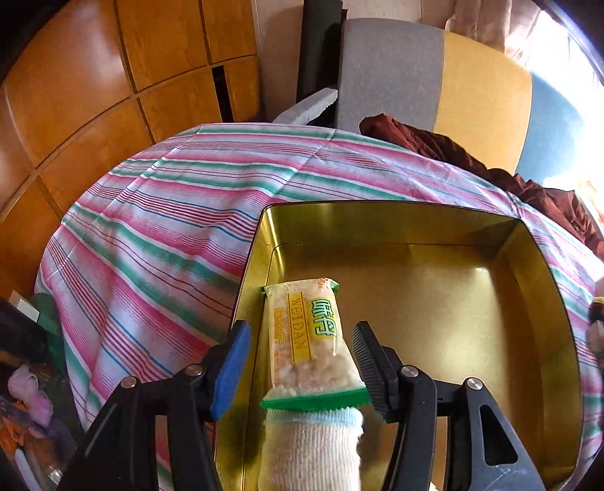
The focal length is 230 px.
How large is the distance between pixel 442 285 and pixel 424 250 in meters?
0.043

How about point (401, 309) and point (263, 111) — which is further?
point (263, 111)

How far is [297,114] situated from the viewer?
0.522 m

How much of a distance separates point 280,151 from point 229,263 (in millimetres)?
232

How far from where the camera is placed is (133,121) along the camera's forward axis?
48.5 centimetres

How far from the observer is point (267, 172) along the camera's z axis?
30.7 centimetres

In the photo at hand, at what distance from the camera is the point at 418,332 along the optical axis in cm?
16.6

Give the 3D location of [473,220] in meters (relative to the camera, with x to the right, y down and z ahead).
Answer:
(0.174, -0.043, 0.183)

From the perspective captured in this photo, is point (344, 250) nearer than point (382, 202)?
No

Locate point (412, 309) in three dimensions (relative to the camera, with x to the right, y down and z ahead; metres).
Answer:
(0.095, 0.040, 0.178)

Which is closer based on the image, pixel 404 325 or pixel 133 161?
pixel 404 325

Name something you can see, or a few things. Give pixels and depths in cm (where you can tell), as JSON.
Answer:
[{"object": "white sock-like roll", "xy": [313, 450], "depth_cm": 8.9}, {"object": "gold tin box", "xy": [547, 302]}]

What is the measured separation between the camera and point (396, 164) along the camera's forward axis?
0.313 metres

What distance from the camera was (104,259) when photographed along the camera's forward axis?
23.9 centimetres

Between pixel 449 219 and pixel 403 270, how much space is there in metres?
0.071

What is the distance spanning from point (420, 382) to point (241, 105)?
3.938ft

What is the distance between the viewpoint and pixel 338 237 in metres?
0.220

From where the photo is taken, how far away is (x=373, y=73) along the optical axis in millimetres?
606
